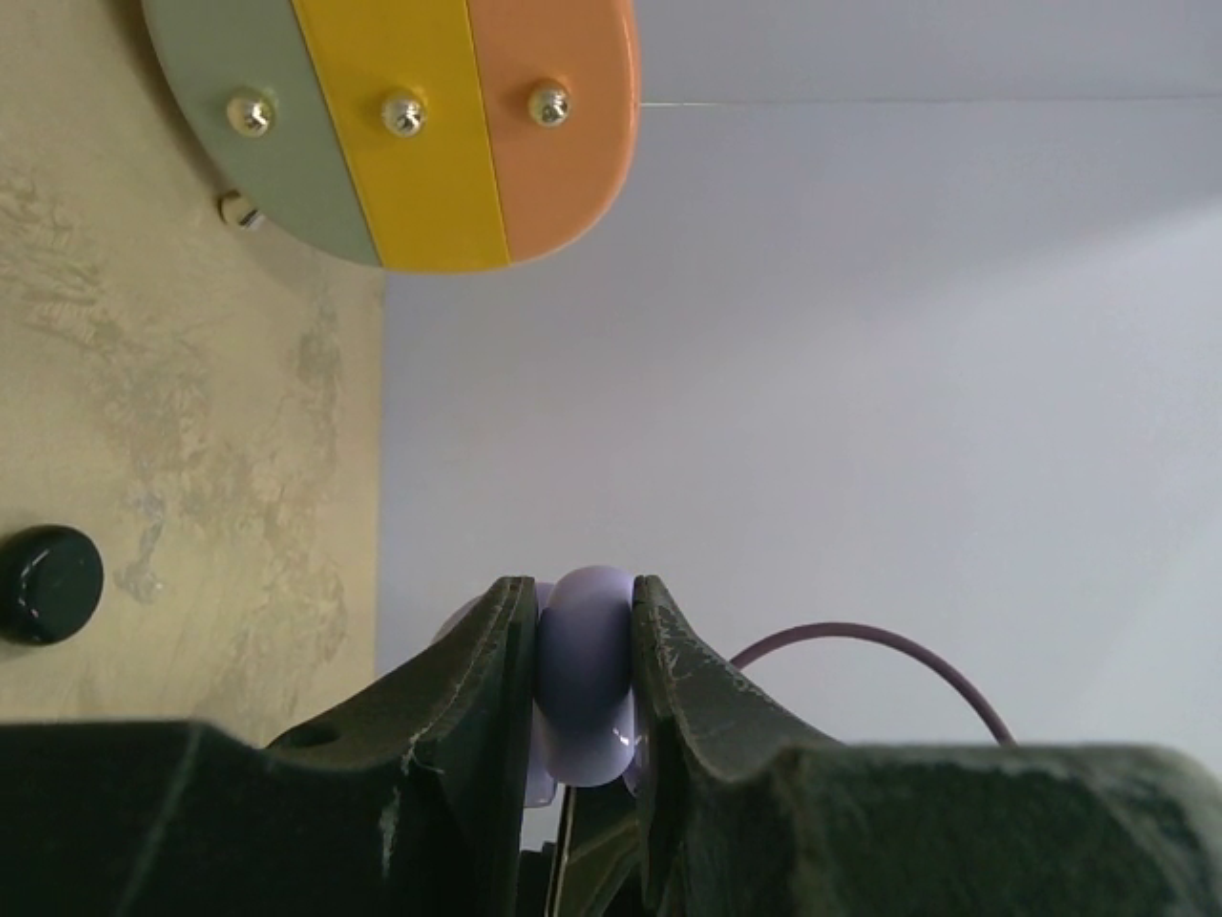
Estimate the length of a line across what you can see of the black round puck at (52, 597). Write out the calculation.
Physical size ~ 4.8 cm
Opposite edges: (52, 526), (52, 644)
Size in pixels = 644 - 526 = 118 px
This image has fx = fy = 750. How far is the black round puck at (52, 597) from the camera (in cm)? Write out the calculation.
Depth = focal length * physical size / size in pixels = 750 * 4.8 / 118 = 30.5 cm
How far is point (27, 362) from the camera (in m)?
0.306
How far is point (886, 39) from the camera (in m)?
0.691
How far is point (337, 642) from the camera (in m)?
0.628
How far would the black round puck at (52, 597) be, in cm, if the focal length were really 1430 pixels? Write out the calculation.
Depth = focal length * physical size / size in pixels = 1430 * 4.8 / 118 = 58.2 cm
